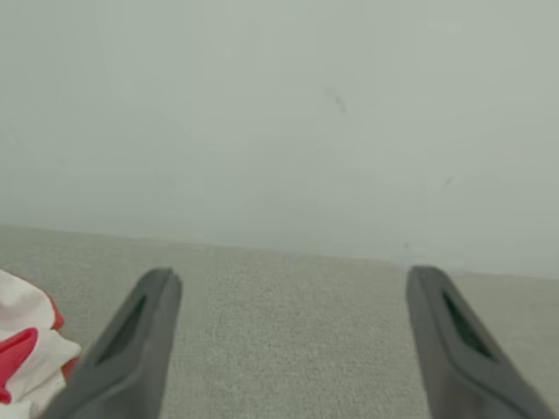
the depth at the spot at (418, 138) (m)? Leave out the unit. 0.676
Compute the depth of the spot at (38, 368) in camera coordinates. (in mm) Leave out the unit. 231
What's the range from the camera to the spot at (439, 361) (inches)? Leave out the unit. 3.4
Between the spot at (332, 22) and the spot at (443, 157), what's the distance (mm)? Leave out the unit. 217
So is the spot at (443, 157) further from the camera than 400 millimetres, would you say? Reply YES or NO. YES
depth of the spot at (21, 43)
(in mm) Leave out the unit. 580
